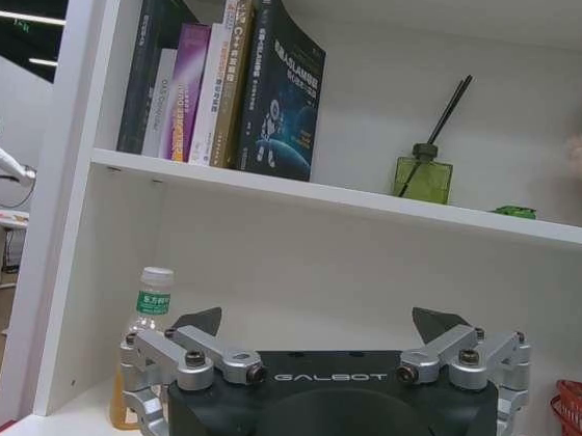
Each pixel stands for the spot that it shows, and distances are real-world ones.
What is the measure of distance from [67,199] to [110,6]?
385 millimetres

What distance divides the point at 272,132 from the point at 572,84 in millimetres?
507

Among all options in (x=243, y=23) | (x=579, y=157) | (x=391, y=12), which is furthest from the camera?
(x=391, y=12)

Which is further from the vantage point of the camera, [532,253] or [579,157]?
[532,253]

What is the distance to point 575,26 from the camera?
0.600m

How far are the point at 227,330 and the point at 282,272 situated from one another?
0.141 meters

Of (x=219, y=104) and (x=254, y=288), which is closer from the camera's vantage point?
(x=219, y=104)

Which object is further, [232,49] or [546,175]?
[546,175]

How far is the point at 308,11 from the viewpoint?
2.288 feet

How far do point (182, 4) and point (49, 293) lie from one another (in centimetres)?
55.3

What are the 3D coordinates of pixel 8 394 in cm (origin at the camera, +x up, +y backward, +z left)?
(-32.5, -74.9, 51.7)

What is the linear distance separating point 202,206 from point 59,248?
277 mm

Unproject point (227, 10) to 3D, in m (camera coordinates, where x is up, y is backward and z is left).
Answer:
(0.249, -0.494, 0.077)

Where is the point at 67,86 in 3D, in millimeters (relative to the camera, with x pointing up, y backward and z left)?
(243, -759, 414)

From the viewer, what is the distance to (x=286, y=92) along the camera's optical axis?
600mm

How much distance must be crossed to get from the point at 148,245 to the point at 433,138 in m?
0.508

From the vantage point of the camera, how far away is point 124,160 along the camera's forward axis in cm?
50.0

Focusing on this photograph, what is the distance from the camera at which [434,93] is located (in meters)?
0.687

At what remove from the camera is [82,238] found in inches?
20.10

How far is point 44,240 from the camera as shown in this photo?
755 mm

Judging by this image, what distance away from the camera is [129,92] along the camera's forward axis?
0.555m

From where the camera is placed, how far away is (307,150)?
2.209ft

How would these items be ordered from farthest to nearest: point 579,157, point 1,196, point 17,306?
point 1,196, point 17,306, point 579,157
